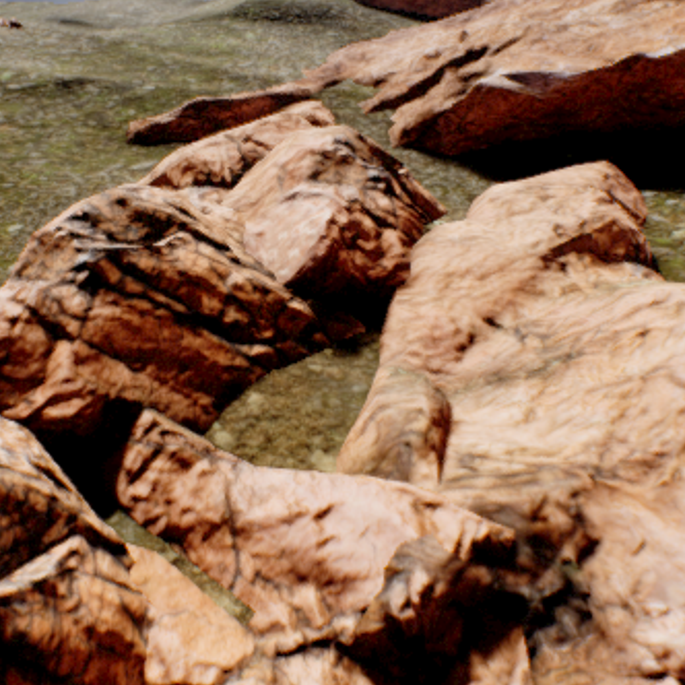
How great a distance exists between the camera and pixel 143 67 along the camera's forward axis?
212 feet

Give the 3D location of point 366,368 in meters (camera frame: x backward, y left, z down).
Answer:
(-31.29, -0.93, 0.93)

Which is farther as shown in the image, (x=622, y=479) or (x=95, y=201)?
(x=95, y=201)

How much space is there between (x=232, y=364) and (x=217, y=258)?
563 cm

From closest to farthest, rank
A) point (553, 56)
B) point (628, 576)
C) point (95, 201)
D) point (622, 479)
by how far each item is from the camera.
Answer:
point (628, 576), point (622, 479), point (95, 201), point (553, 56)

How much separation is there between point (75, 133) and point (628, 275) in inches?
1684

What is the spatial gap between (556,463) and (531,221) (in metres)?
17.3

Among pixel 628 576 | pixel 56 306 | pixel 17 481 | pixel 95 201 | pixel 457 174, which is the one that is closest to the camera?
pixel 17 481

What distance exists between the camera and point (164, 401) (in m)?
26.8

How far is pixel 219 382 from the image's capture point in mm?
28759

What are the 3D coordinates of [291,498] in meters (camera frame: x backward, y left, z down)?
(-23.97, 1.89, 5.13)

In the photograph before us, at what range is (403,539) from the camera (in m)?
21.9

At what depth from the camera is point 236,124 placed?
5373cm

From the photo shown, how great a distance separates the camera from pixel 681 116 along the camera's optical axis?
52.4m

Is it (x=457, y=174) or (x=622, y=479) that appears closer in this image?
(x=622, y=479)

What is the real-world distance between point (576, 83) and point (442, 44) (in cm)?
2121

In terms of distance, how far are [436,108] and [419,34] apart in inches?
1015

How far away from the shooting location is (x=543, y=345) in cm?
2991

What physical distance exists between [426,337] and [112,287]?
14.4 metres

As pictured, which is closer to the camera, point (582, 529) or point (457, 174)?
point (582, 529)

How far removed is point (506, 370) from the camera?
96.6ft

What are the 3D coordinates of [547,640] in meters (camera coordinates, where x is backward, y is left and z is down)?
(-20.94, -5.50, 7.97)

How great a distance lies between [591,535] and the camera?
22497 mm
